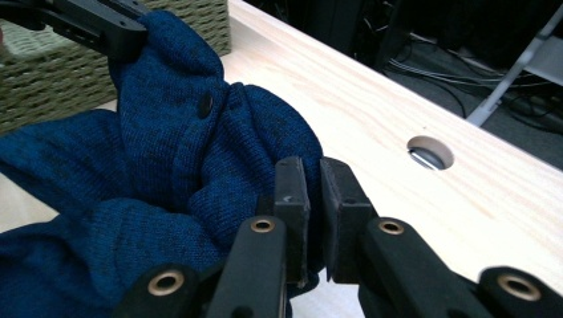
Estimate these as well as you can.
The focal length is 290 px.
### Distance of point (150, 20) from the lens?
15 cm.

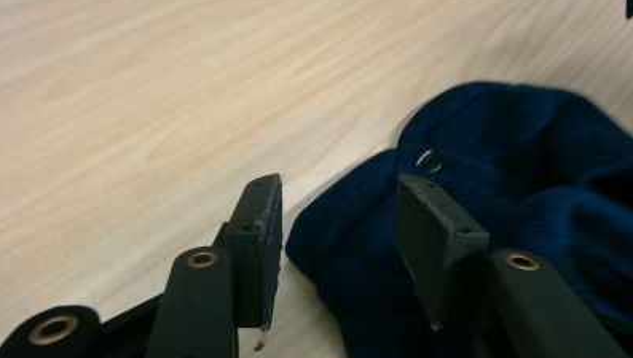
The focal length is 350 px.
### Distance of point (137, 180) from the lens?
17 cm.

